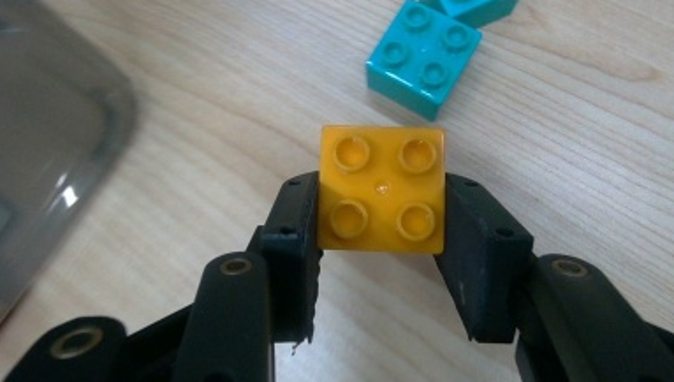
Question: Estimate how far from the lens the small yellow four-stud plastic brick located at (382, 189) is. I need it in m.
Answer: 0.100 m

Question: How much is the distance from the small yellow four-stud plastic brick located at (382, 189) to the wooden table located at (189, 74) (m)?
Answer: 0.114 m

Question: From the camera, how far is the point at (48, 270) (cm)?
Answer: 16.1 cm

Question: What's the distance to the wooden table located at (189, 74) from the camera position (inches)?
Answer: 6.6 in

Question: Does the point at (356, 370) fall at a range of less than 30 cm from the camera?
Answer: yes

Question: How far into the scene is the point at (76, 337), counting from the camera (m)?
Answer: 0.059 m

